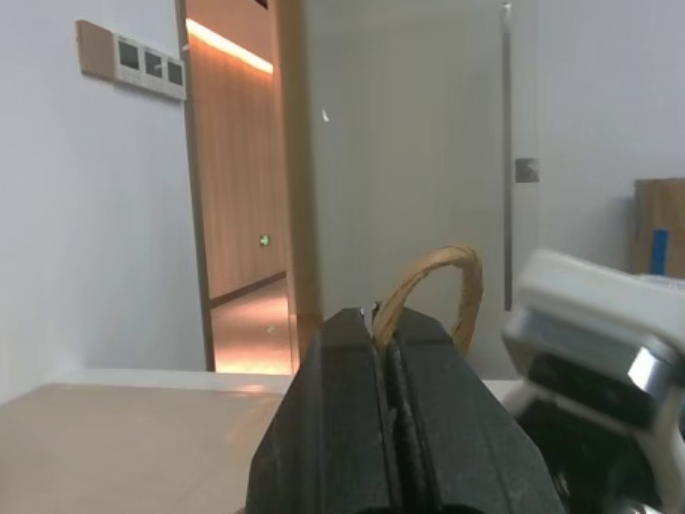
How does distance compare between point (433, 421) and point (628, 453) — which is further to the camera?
point (628, 453)

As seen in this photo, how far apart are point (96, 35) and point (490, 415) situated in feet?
3.679

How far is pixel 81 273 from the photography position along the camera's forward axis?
0.943 meters

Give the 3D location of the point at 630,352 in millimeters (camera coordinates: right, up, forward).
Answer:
(74, -25, 154)

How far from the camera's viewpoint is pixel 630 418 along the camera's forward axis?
0.518 feet

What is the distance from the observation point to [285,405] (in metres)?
0.071

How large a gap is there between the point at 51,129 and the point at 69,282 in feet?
0.778

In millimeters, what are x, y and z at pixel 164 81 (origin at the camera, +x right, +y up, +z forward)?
(-370, 364, 1237)

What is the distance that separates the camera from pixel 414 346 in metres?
0.076

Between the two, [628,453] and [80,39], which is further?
[80,39]

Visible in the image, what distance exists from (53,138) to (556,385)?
3.022ft

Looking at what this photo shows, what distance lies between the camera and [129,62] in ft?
3.641

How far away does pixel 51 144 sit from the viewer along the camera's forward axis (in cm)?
89.8

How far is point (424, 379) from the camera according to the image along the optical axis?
0.070 m

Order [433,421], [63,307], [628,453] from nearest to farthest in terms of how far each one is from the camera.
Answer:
[433,421] < [628,453] < [63,307]

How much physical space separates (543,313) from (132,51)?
113.7 cm

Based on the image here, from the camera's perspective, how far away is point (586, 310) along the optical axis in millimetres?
157

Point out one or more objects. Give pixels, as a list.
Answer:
- bag handle [447,257]
